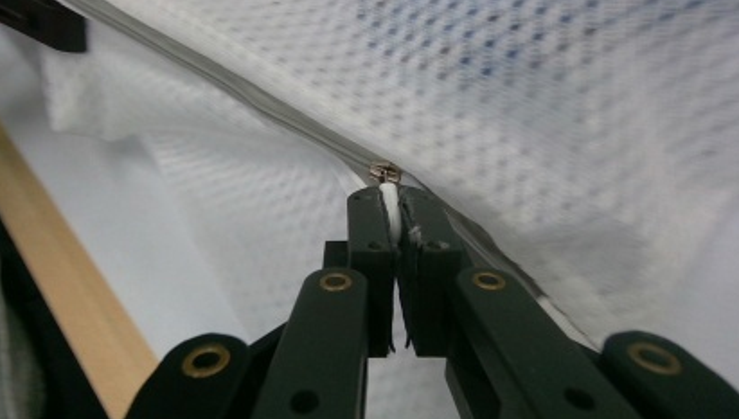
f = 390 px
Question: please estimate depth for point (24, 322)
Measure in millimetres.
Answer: 262 mm, roughly.

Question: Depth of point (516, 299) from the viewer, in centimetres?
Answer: It's roughly 6.7 cm from the lens.

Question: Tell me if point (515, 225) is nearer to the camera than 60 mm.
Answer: No.

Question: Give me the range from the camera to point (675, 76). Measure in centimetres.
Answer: 14.0 cm from the camera.

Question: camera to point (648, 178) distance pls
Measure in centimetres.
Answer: Close to 13.2 cm.

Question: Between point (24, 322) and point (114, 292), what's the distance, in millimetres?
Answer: Roughly 127 mm in a straight line.

